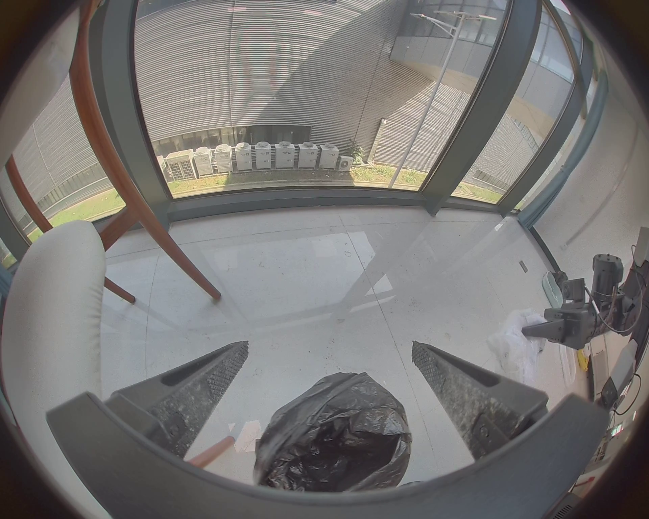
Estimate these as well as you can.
Input: Estimate how far from the lens pixel (x=340, y=154) is. (in millimetres) No need to be exact. Leave out the unit.
Output: 628
Input: Estimate the camera's range to pixel (x=326, y=146). (in millimetres) No need to be exact. Leave out the unit.
Output: 584
Input: Which one's further back, pixel (x=303, y=175) or pixel (x=349, y=419)?
Output: pixel (x=303, y=175)
Input: How far from pixel (x=349, y=419) is pixel (x=303, y=175)? (in millimetres) No need to be exact. Leave out the unit.
Output: 750
Input: Okay, pixel (x=306, y=151) versus pixel (x=315, y=114): which one's closer to the camera?
Output: pixel (x=315, y=114)
